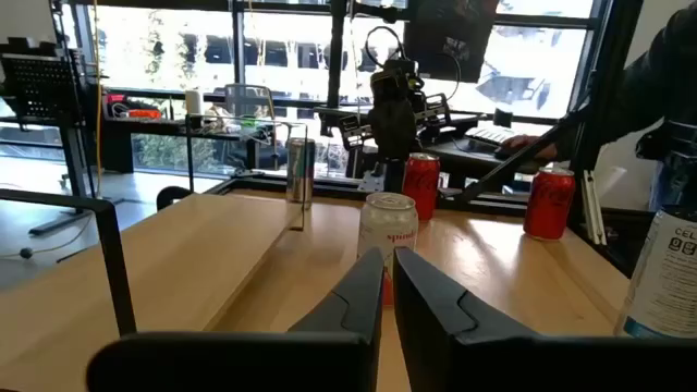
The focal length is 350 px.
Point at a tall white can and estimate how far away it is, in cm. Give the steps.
Pixel: (388, 212)
Endpoints: (360, 231), (416, 236)
Size in pixels = √((416 − 360)² + (236 − 231)²) = 56 px
True size ≈ 6.3 cm
Distance = focal length × true size / size in pixels = 350 × 6.3 / 56 = 39.4 cm
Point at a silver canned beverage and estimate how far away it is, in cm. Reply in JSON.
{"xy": [301, 152], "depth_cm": 60.4}
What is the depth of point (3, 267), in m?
1.98
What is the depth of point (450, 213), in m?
0.72
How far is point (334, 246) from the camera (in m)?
0.55
